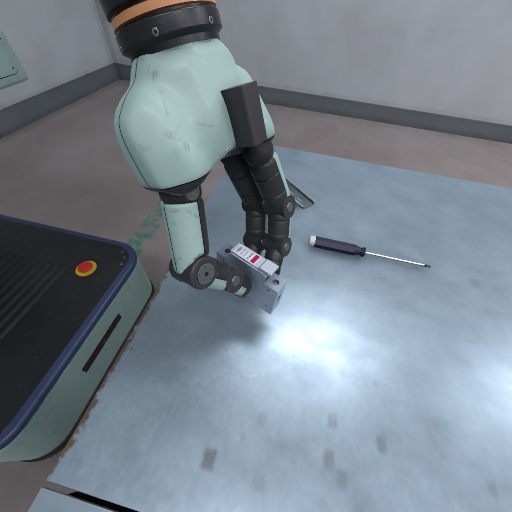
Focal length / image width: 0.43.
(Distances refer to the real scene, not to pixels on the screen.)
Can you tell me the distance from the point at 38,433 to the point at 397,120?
2.613 m

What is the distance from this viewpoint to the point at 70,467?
201mm

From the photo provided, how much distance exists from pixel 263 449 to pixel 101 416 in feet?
0.509

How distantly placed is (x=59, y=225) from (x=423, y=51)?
244.2 centimetres

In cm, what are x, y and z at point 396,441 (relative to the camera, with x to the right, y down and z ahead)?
(13.5, 17.8, 22.8)

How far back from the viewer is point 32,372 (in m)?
0.452

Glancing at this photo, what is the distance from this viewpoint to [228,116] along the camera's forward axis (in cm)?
13.9

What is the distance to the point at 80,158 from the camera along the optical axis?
1.359m

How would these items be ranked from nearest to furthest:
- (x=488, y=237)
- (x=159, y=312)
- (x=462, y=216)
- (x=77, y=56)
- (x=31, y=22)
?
(x=159, y=312) → (x=488, y=237) → (x=462, y=216) → (x=31, y=22) → (x=77, y=56)

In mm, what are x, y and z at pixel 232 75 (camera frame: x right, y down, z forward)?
(-14, -105, 139)

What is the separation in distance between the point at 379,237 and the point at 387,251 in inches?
1.21

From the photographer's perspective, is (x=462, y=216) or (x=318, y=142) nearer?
(x=462, y=216)

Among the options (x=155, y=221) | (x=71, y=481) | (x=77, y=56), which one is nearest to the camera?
(x=71, y=481)

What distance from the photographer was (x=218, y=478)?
203 mm

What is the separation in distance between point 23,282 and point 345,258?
0.725 meters

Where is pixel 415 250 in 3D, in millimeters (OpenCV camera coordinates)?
(261, -9, 389)

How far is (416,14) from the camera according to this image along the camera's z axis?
4.957 ft

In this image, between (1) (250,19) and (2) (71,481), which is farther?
(1) (250,19)

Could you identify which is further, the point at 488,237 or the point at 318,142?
the point at 318,142

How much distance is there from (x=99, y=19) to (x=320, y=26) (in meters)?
1.734

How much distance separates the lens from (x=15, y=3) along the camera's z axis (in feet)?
4.498

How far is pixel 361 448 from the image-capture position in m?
0.223

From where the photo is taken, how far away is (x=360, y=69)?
1.772 metres
